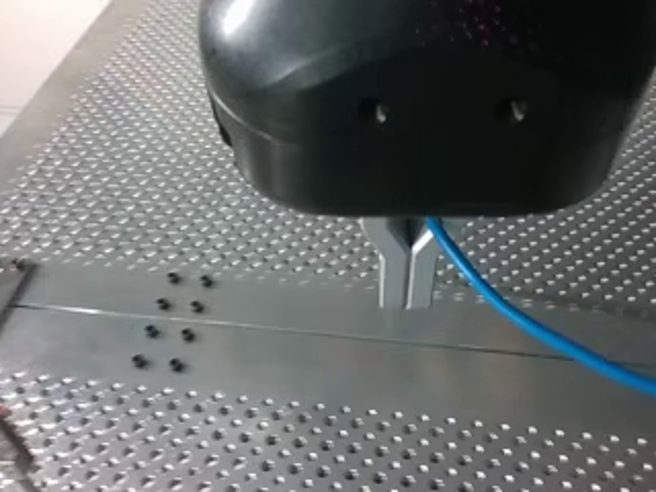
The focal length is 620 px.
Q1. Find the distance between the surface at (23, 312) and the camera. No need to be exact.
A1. About 0.55 metres

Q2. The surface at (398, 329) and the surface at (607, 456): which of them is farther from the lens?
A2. The surface at (398, 329)

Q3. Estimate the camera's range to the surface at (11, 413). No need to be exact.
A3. About 0.48 metres

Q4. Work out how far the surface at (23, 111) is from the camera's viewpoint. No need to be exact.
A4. About 0.76 metres

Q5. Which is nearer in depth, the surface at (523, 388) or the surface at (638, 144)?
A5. The surface at (523, 388)

